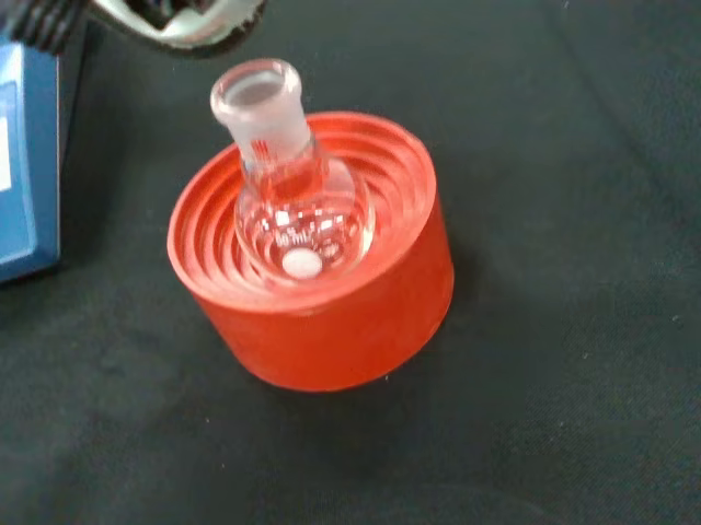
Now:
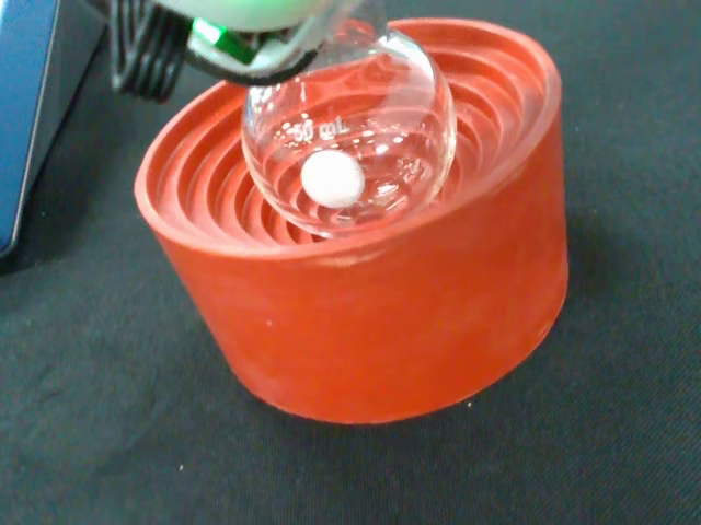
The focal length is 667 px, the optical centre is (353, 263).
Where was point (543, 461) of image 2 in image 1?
[426, 412]
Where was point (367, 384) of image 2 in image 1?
[322, 371]
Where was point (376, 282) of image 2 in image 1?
[325, 321]
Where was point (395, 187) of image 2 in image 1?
[336, 249]
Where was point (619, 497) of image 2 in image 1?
[465, 433]
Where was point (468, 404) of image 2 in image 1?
[385, 377]
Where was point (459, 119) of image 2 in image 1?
[380, 189]
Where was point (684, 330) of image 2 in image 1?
[516, 328]
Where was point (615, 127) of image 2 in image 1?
[497, 165]
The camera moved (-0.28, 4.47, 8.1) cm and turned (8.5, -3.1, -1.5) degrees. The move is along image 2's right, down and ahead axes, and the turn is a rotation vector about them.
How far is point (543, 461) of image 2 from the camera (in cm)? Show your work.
In image 1: (426, 412)
Lens distortion: small
Without the rotation = (426, 412) rotated by (-8.5, 3.1, 1.5) degrees = (462, 524)
Shift in x = 462 − 543 = -81 px
Pixels from centre = 462 − 353 = 109 px
Depth = (focal length × move right − pixels from centre × move ahead) / shift = (667 × (-0.28) − 109 × 8.1) / (-81) = (-186.76 − 882.9) / (-81) = -1069.66 / (-81) = 13.2 cm
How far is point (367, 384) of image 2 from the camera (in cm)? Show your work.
In image 1: (322, 371)
Lens distortion: small
Without the rotation = (322, 371) rotated by (-8.5, 3.1, 1.5) degrees = (353, 475)
Shift in y = 475 − 384 = 91 px
Pixels from centre = 475 − 263 = 212 px
Depth = (focal length × move down − pixels from centre × move ahead) / shift = (667 × 4.47 − 212 × 8.1) / 91 = (2981.49 − 1717.2) / 91 = 1264.29 / 91 = 13.9 cm
